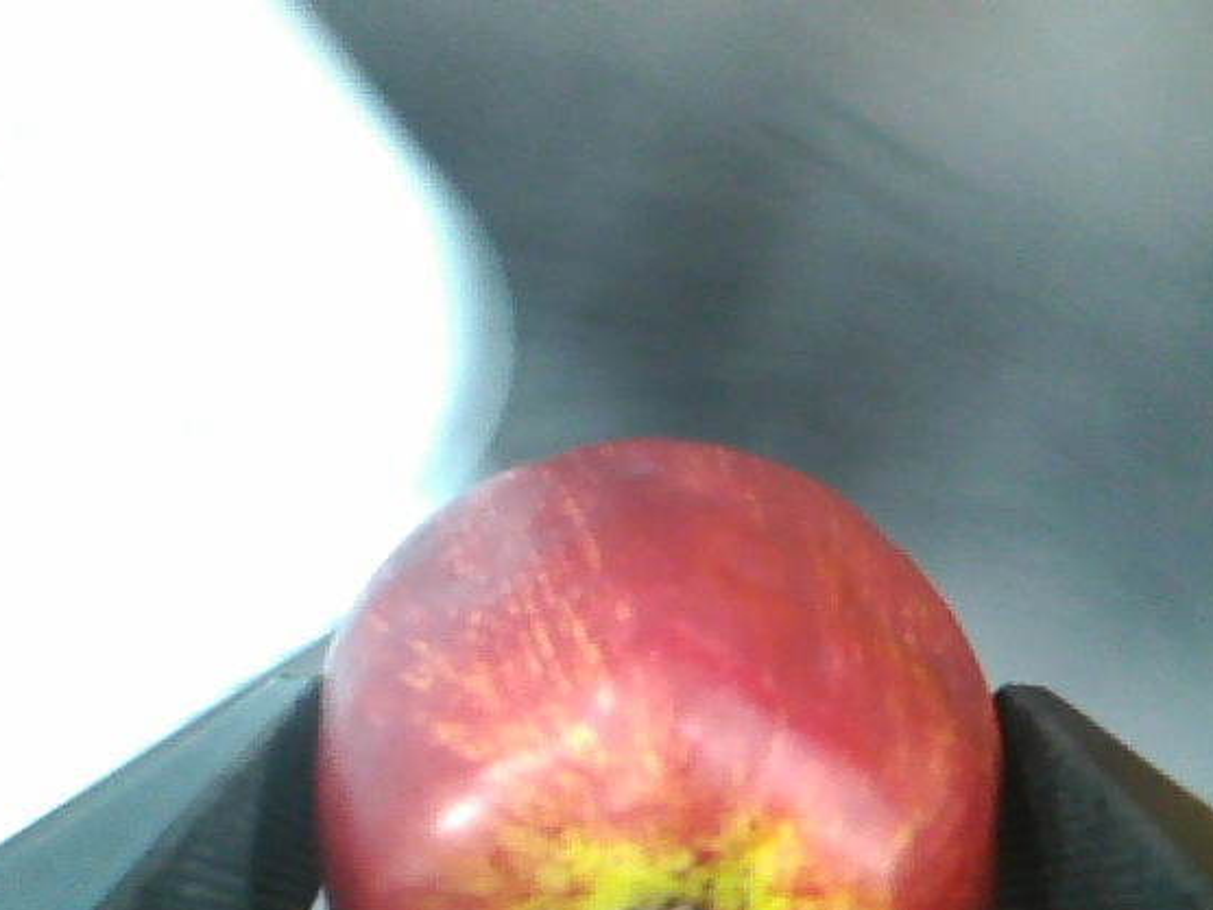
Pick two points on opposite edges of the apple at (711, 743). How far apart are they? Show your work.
Actual span: about 6.4 cm
Endpoints: (319, 743), (998, 743)
Apparent span = 998 - 319 = 679 px
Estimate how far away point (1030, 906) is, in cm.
7.7
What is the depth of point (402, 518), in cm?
23.9
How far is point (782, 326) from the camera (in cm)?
28.3
